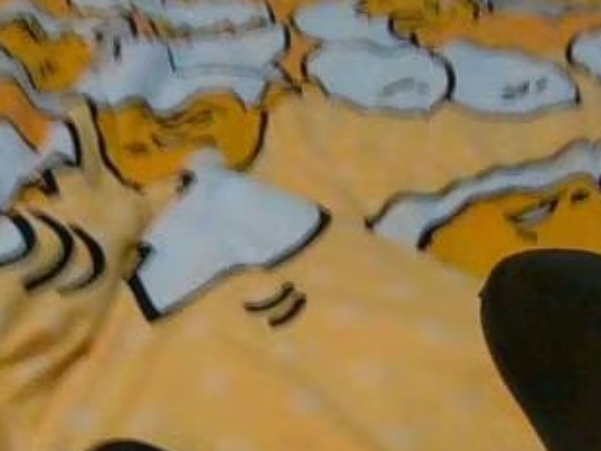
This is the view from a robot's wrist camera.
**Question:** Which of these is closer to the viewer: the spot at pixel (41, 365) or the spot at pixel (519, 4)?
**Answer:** The spot at pixel (41, 365)

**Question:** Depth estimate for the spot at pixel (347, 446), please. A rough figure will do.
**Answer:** ~9 inches

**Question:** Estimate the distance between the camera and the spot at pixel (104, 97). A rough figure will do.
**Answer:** ~20 inches

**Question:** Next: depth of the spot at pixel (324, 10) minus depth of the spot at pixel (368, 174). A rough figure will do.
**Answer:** ~10 inches

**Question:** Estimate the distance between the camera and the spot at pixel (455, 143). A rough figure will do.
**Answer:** ~19 inches

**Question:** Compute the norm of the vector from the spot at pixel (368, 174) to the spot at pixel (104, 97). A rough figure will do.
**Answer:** ~7 inches

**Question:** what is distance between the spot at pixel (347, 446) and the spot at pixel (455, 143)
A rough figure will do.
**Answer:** ~11 inches

